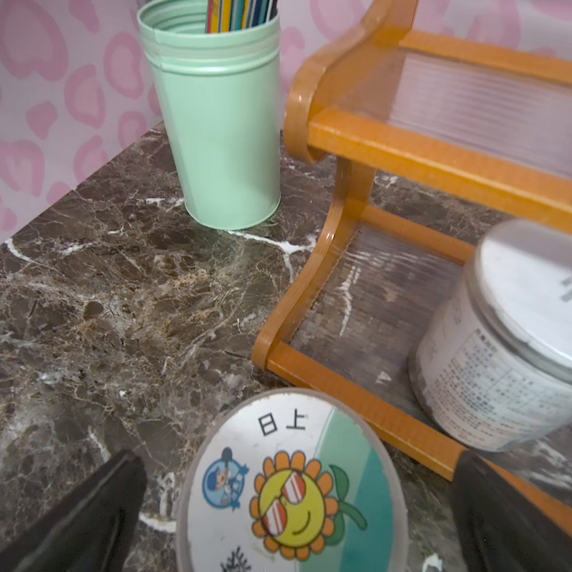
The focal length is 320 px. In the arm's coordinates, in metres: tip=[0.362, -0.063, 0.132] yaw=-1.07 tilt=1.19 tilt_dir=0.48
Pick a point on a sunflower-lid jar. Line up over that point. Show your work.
Sunflower-lid jar: pixel (288, 500)
Spot straight below the gripper: (290, 489)
Gap right in the image ≈ -0.001 m
Gap up in the image ≈ -0.004 m
Image right, in the arm's axes = (cos(yaw), sin(yaw)) = (cos(-1.07), sin(-1.07)) = (0.480, -0.877)
Image up, in the arm's axes = (-sin(yaw), cos(yaw)) = (0.877, 0.480)
Move = gap right × image right + gap up × image up = -0.001 × (0.480, -0.877) + (-0.004) × (0.877, 0.480) = (-0.004, -0.001) m
Target = tip + move = (0.362, -0.063) + (-0.004, -0.001) = (0.358, -0.064) m
Length of the move = √((-0.004)² + (-0.001)²) = 0.004 m
Already lined up (within 0.02 m)? 0.004 < 0.02, so yes
